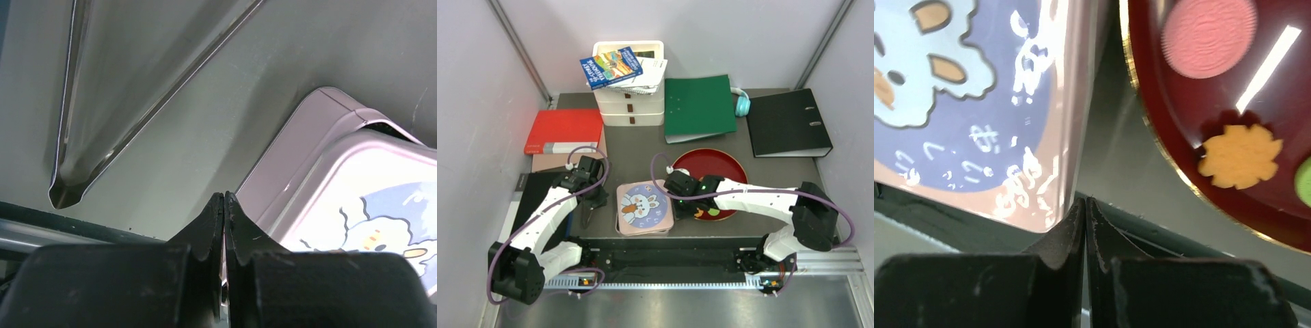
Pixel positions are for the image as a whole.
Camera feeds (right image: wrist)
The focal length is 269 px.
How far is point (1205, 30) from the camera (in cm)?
13.5
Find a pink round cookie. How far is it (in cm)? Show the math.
Pixel: (1208, 36)
Opposite edges: (1161, 39), (1252, 39)
Size in pixels = 1252 - 1161 = 91 px
True size: about 4.5 cm
Distance = focal length * true size / size in pixels = 269 * 4.5 / 91 = 13.3 cm
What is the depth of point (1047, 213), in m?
0.161
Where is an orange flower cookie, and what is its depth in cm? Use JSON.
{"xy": [1239, 155], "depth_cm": 15.6}
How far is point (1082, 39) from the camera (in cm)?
10.9
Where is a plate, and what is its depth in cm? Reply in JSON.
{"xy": [1168, 102], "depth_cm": 16.1}
